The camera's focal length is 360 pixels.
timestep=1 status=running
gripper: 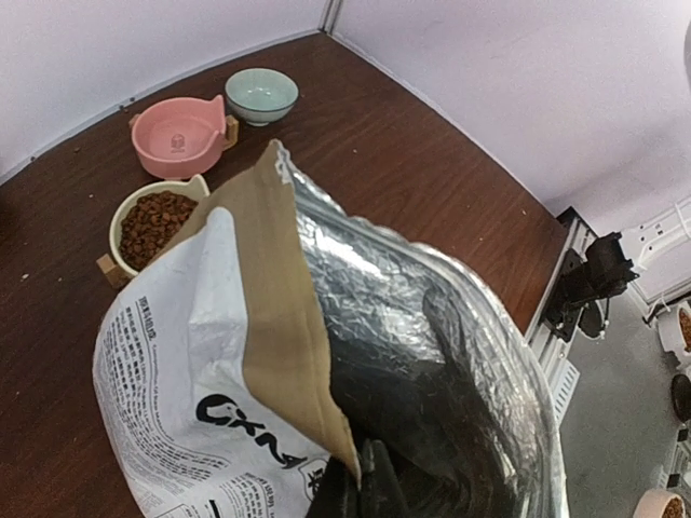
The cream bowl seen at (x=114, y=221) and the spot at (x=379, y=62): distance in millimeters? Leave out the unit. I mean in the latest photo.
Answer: 675
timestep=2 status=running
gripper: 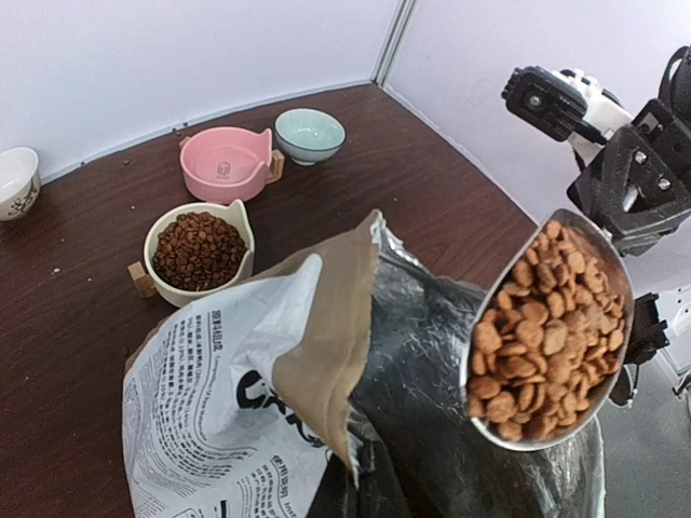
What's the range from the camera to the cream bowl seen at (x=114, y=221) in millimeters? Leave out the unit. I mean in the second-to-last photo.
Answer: 336
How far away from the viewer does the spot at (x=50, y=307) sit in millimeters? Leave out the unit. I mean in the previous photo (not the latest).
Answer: 318
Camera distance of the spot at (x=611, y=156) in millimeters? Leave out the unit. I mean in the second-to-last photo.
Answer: 560
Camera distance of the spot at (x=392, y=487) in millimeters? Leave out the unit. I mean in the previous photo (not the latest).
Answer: 68
